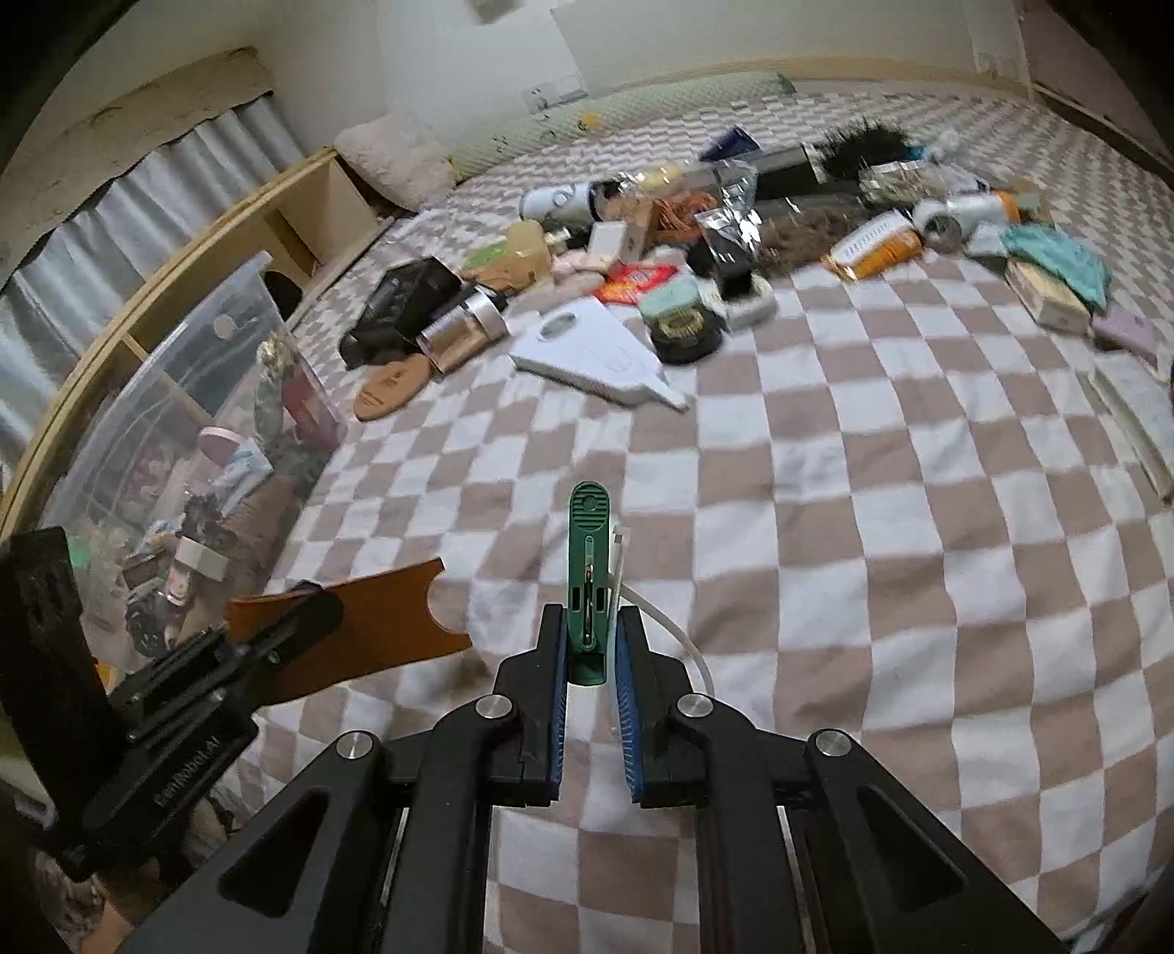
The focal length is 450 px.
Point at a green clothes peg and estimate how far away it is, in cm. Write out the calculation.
Location: (589, 566)
Opposite edges: (585, 685), (590, 481)
Apparent span = √((590 - 585)² + (685 - 481)²) = 204 px
Real span ≈ 5.4 cm
Distance = focal length · real span / apparent span = 450 · 5.4 / 204 = 11.9 cm
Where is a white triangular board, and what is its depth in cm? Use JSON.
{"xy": [595, 360], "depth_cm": 30.1}
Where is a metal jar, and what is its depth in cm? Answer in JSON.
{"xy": [463, 331], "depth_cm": 40.5}
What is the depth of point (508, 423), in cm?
32.2
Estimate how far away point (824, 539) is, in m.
0.183
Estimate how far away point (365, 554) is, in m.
0.294
